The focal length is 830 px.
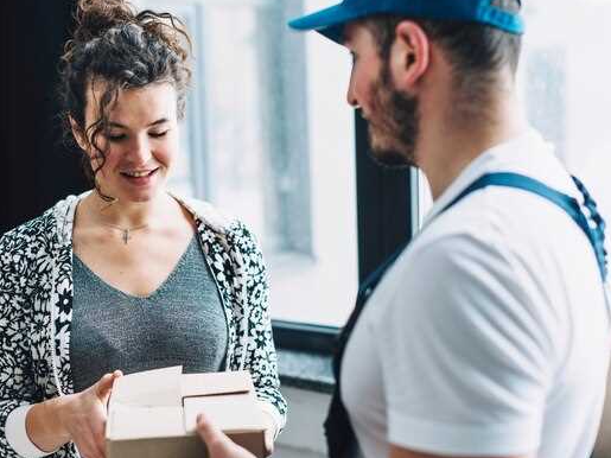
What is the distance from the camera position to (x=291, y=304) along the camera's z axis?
102 inches

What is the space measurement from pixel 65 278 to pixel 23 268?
0.27ft

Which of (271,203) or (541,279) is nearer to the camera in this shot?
(541,279)

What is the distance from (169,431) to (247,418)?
0.10 m

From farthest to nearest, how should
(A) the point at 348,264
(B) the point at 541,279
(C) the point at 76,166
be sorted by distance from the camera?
(A) the point at 348,264 > (C) the point at 76,166 > (B) the point at 541,279

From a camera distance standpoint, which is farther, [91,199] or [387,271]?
[91,199]

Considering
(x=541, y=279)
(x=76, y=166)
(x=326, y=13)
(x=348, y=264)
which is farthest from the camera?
(x=348, y=264)

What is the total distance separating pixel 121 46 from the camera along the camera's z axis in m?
1.45

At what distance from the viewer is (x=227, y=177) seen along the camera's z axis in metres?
3.08

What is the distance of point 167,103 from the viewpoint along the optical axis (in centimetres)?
146

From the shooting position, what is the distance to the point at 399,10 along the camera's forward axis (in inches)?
34.3

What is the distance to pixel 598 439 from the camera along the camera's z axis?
1.06 meters

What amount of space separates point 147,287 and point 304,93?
1.48 meters

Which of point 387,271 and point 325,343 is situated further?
point 325,343

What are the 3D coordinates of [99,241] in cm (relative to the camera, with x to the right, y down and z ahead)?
(-38, 2, 151)

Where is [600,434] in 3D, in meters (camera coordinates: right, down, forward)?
(0.37, 0.26, 1.06)

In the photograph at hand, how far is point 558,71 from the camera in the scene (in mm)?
1912

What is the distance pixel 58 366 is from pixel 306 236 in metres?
1.54

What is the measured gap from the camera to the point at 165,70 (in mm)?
1463

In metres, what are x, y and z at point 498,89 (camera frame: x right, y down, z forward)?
(0.20, -0.14, 0.86)

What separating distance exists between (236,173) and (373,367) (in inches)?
91.2

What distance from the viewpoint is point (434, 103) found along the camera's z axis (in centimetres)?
87

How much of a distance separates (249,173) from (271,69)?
1.27ft
